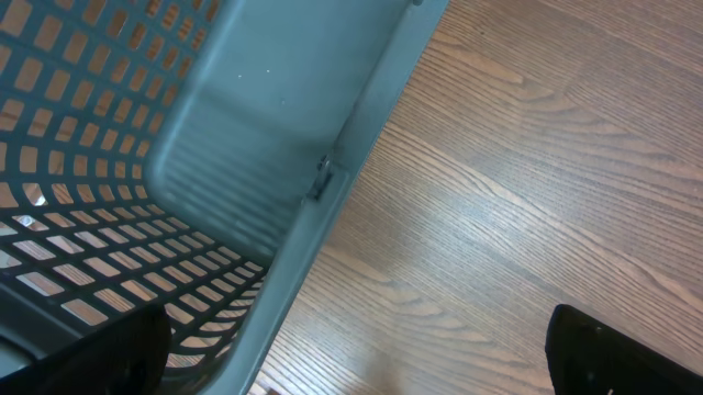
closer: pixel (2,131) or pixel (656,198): pixel (2,131)
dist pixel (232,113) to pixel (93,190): 17.6 cm
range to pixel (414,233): 42.8 cm
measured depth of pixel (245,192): 45.0 cm
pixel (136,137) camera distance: 42.3 cm
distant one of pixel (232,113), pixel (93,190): pixel (232,113)
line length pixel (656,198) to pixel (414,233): 27.2 cm
